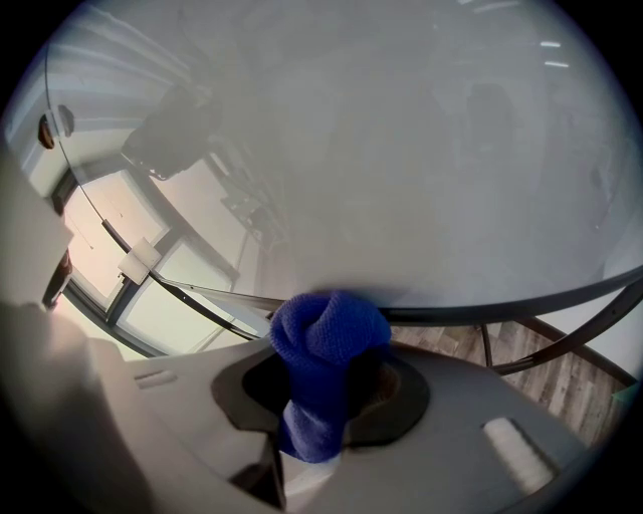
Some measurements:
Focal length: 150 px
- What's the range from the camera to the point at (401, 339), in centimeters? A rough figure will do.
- Around 71 cm.
